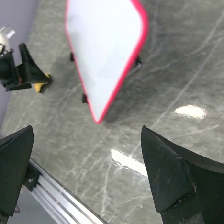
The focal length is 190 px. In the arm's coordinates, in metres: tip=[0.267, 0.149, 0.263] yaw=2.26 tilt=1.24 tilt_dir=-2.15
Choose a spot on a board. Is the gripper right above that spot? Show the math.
Board: at (101, 56)
Where the gripper would land: (184, 146)
Gap right in the picture ≈ -0.097 m
Gap up in the picture ≈ 0.164 m
Picture right, in the arm's axes = (cos(yaw), sin(yaw)) = (cos(2.26), sin(2.26)) = (-0.636, 0.772)
Picture up, in the arm's axes = (-sin(yaw), cos(yaw)) = (-0.772, -0.636)
Move = gap right * picture right + gap up * picture up = -0.097 * (-0.636, 0.772) + 0.164 * (-0.772, -0.636) = (-0.065, -0.179) m
New position = tip + move = (0.267, 0.149) + (-0.065, -0.179) = (0.202, -0.030) m
Length of the move = sqrt((-0.065)^2 + (-0.179)^2) = 0.190 m
Lined up (within 0.02 m)? 0.190 >= 0.02, so no
